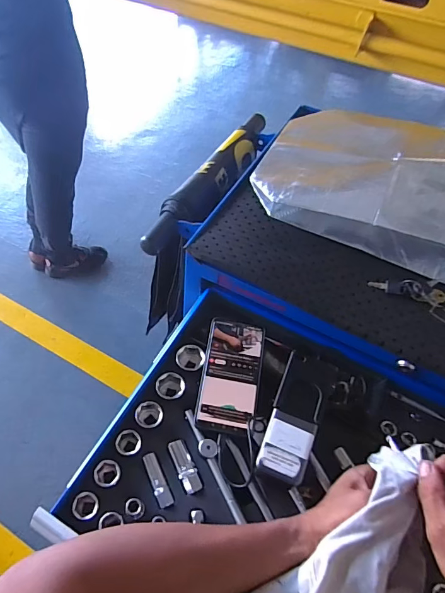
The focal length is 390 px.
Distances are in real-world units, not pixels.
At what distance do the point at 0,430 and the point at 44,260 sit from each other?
72.6 centimetres

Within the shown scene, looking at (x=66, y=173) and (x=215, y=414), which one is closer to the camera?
(x=215, y=414)

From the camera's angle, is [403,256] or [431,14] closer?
[403,256]

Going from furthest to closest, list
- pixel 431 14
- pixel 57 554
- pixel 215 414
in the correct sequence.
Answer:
pixel 431 14 → pixel 215 414 → pixel 57 554

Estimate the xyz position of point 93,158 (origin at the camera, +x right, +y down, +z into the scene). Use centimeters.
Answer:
(-75.9, -79.3, 228.3)

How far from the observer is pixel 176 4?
1112 millimetres

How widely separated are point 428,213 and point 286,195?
201 millimetres

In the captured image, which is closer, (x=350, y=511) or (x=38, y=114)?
(x=350, y=511)

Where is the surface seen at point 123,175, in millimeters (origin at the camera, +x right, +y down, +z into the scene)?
(-599, -712, 2357)

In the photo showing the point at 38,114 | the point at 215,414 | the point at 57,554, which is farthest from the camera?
the point at 38,114

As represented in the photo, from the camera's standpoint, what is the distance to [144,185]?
2371 mm

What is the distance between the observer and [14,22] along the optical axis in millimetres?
1124

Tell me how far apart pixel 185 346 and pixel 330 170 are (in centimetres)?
36.8

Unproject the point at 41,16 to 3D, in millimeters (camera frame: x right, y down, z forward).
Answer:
(-534, -813, 1161)

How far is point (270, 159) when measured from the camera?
70.7cm

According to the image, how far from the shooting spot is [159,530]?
1.151ft

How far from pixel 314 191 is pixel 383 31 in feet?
1.81

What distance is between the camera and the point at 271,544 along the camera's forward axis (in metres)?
0.39

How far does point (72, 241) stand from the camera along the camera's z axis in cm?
161.5

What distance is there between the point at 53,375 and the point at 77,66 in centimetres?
107.7

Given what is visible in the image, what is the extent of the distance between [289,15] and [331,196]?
0.63 m

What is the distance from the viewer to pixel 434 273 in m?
0.59

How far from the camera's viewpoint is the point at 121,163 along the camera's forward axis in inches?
93.47
